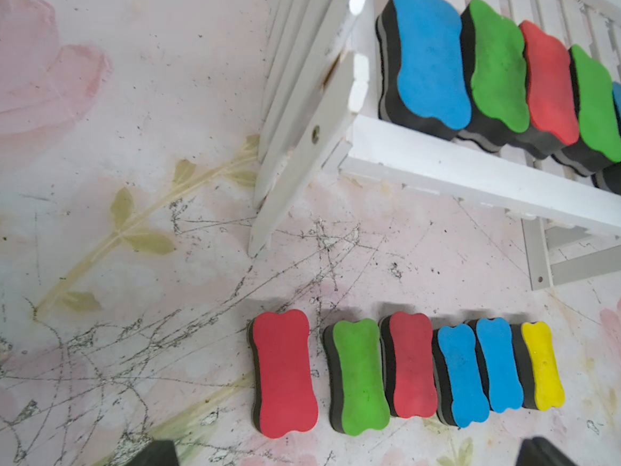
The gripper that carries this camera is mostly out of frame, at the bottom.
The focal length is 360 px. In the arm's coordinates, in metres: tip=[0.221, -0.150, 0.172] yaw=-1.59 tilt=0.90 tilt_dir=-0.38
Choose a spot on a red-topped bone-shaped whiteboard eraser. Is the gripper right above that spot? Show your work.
Red-topped bone-shaped whiteboard eraser: at (285, 396)
Going straight down, the gripper lands at: (248, 425)
Gap right in the picture ≈ 0.018 m
Gap up in the picture ≈ 0.015 m
Picture right, in the arm's axes = (cos(yaw), sin(yaw)) = (cos(-1.59), sin(-1.59)) = (-0.019, -1.000)
Picture up, in the arm's axes = (-sin(yaw), cos(yaw)) = (1.000, -0.019)
Move = gap right × picture right + gap up × picture up = 0.018 × (-0.019, -1.000) + 0.015 × (1.000, -0.019) = (0.015, -0.018) m
New position = tip + move = (0.221, -0.150) + (0.015, -0.018) = (0.236, -0.168) m
Distance to move = √(0.015² + (-0.018)²) = 0.023 m
Lined up (within 0.02 m)? 0.023 ≥ 0.02, so no
